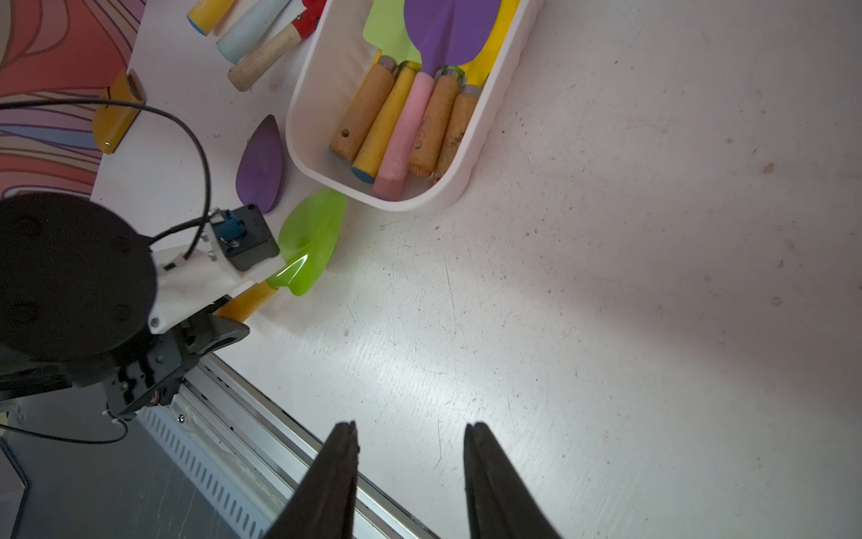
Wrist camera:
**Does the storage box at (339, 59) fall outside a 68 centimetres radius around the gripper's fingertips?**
No.

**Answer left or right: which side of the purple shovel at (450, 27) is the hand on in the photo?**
Left.

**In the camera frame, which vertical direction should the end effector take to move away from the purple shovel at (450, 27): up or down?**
Down.

